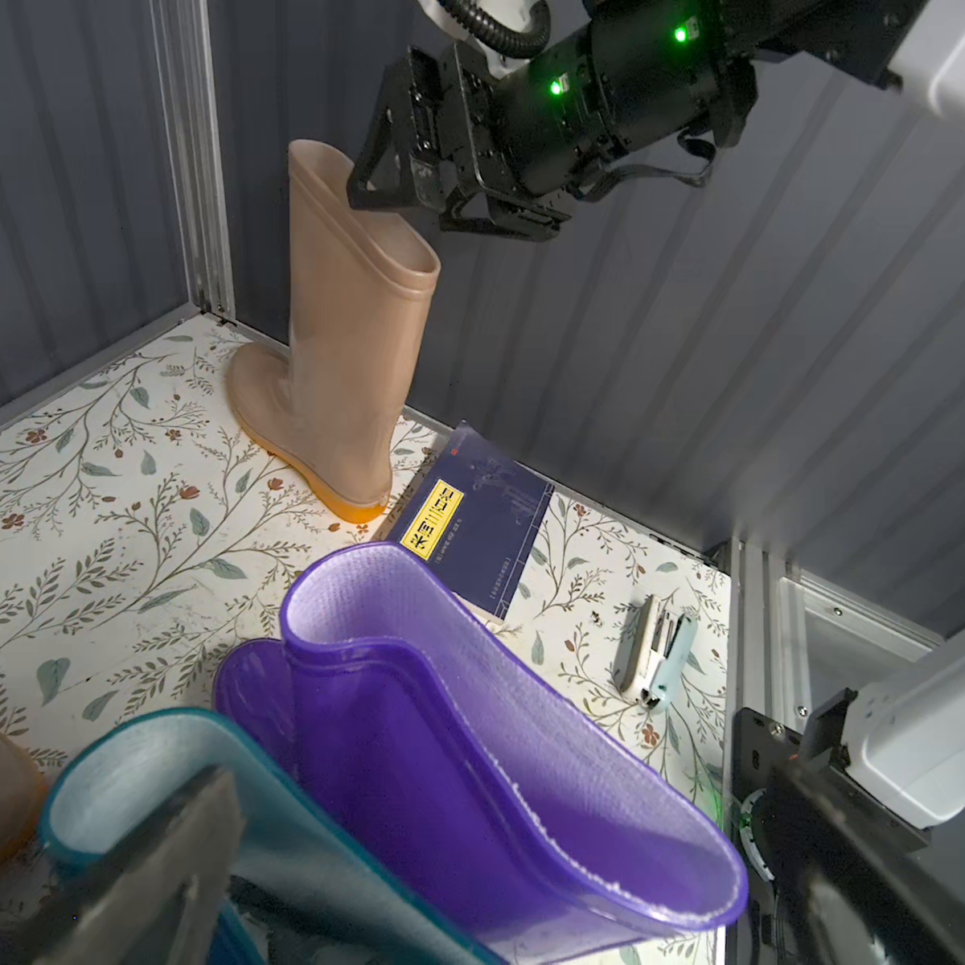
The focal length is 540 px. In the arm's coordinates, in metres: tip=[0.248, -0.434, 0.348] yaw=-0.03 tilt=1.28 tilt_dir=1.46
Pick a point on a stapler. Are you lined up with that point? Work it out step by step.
Stapler: at (650, 653)
Going straight down, the gripper lands: below the picture
Error right in the picture ≈ 0.225 m
Error up in the picture ≈ 0.219 m
Picture right, in the arm's axes = (cos(yaw), sin(yaw)) = (cos(-0.03), sin(-0.03)) = (1.000, -0.030)
Picture up, in the arm's axes = (-sin(yaw), cos(yaw)) = (0.030, 1.000)
Move = error right * picture right + error up * picture up = 0.225 * (1.000, -0.030) + 0.219 * (0.030, 1.000) = (0.232, 0.212) m
Target = tip + move = (0.248, -0.434) + (0.232, 0.212) = (0.480, -0.222) m
Length of the move = sqrt(0.232^2 + 0.212^2) = 0.314 m
Lined up (within 0.02 m)? 0.314 >= 0.02, so no
